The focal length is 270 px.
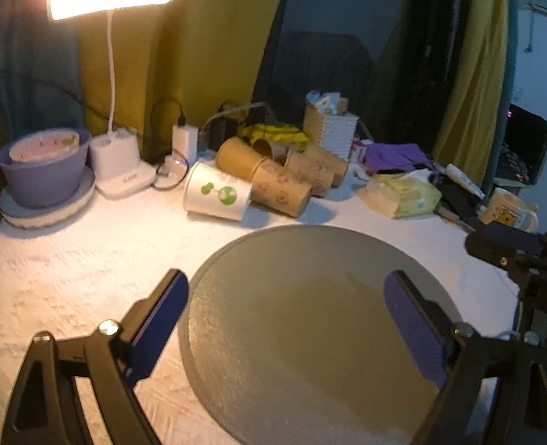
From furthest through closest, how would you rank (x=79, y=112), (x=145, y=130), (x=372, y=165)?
(x=372, y=165) → (x=145, y=130) → (x=79, y=112)

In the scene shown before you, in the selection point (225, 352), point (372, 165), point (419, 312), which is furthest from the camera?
point (372, 165)

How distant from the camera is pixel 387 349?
22.9 centimetres

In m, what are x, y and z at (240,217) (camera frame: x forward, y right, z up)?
(0.359, -0.045, 0.007)

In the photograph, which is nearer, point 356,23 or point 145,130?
point 145,130

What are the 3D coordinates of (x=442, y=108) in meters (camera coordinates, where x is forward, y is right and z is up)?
(0.964, 0.770, 0.510)

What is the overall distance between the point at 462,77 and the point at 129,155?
49.21 inches

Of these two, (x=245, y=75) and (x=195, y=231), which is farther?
(x=245, y=75)

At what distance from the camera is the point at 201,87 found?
0.42 m

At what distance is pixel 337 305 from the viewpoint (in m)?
0.27

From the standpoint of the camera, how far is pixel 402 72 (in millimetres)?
993

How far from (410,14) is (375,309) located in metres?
1.26

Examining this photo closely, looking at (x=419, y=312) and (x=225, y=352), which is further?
(x=225, y=352)

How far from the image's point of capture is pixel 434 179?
551mm

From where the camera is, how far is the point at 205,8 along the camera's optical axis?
32.4cm

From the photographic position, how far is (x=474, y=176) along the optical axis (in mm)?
1006

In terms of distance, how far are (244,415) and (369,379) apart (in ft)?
0.37

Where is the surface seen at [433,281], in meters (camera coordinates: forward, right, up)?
(0.332, 0.229, -0.090)

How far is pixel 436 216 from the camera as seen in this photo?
1.563 feet

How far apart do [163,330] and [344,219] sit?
0.38 m

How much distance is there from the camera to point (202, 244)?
1.069ft

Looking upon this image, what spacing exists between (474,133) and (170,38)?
1234 millimetres

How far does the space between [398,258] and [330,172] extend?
0.611ft
